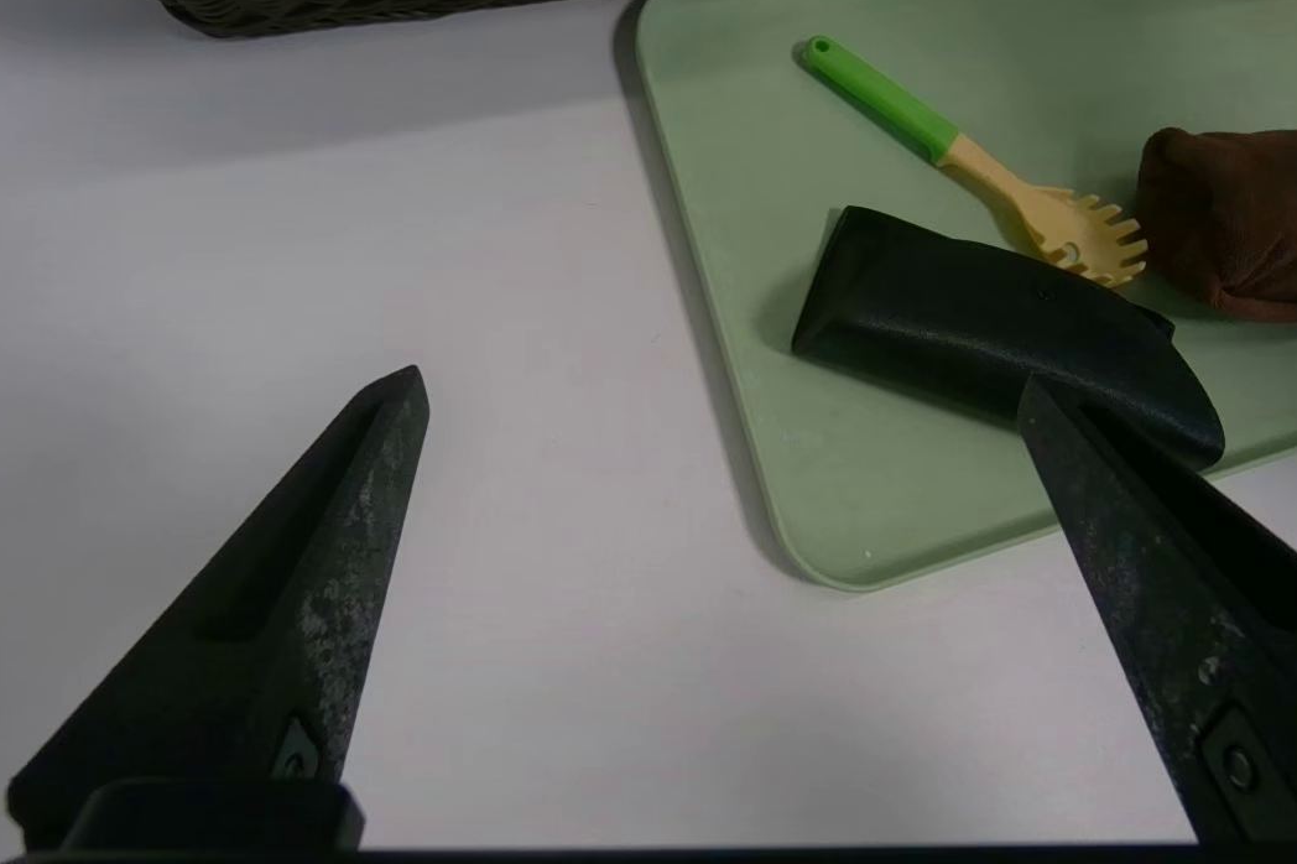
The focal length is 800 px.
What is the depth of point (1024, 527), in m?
0.34
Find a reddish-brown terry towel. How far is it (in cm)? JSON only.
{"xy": [1296, 218], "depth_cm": 31.3}
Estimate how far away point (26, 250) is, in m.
0.28
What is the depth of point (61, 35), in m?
0.30
